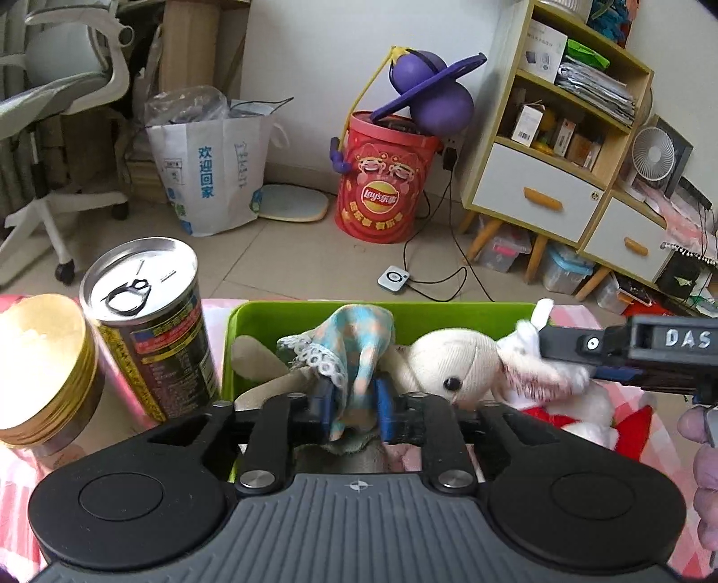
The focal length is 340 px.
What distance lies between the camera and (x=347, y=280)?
0.84 metres

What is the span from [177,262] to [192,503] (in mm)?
104

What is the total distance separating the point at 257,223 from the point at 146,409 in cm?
89.0

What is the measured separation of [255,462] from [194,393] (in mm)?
99

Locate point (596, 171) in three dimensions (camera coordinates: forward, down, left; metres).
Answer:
(0.744, -0.389, -0.700)

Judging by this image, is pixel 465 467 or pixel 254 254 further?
pixel 254 254

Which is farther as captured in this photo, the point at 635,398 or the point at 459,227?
the point at 459,227

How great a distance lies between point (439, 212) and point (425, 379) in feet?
3.29

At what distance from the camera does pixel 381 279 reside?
2.765 feet

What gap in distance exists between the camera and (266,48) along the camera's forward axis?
0.84 meters

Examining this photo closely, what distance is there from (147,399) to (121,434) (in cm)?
3.2

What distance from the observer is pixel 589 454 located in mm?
59

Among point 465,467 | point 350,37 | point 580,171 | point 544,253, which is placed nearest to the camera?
point 465,467

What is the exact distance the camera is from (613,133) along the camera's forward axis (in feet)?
2.12

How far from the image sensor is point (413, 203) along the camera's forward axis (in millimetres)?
941

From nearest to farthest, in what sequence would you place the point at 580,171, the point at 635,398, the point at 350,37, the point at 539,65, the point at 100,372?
the point at 100,372
the point at 635,398
the point at 539,65
the point at 580,171
the point at 350,37

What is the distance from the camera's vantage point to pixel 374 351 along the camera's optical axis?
0.465 feet

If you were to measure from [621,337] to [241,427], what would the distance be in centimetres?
14.5

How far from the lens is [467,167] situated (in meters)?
0.85

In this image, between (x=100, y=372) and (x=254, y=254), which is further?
(x=254, y=254)

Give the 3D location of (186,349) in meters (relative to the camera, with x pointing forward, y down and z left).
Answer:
(0.127, 0.019, 0.072)

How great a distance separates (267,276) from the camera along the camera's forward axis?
80.6 cm

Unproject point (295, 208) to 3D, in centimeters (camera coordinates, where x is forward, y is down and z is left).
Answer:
(102.6, -30.1, 19.8)
